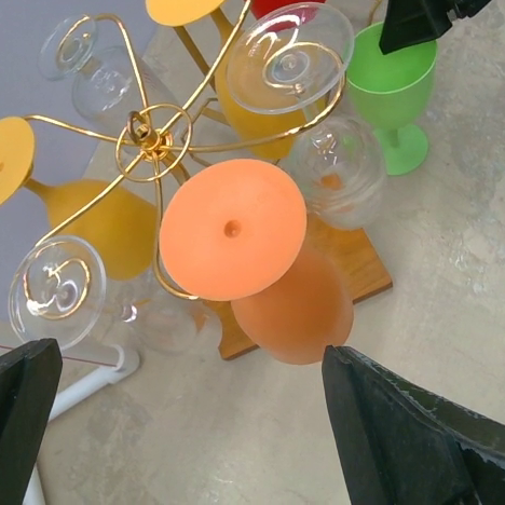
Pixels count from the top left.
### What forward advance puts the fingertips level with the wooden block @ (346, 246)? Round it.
11in in the pointing direction.

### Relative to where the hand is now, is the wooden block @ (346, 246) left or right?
Hmm, right.

